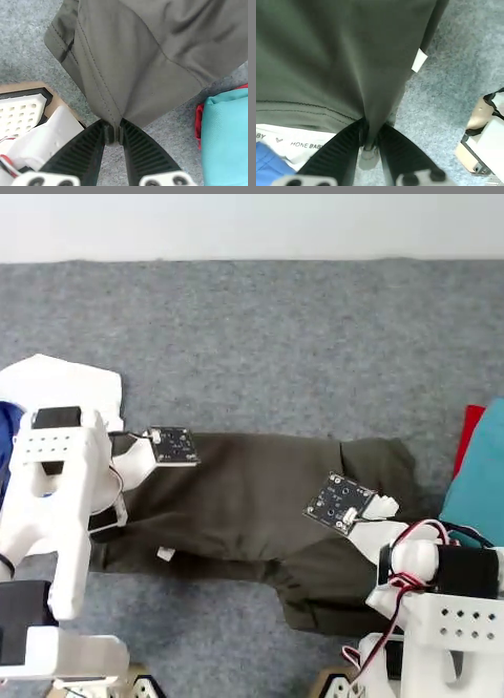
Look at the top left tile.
The spot at pixel (73, 8) and the spot at pixel (228, 174): which one is nearer to the camera?
The spot at pixel (73, 8)
The spot at pixel (200, 114) and the spot at pixel (197, 20): which one is nearer to the camera?
The spot at pixel (197, 20)
Please report the distance between the lens and the olive shirt at (155, 50). (in cm) No need to be exact. Say it as you would aloud.
Eighteen centimetres
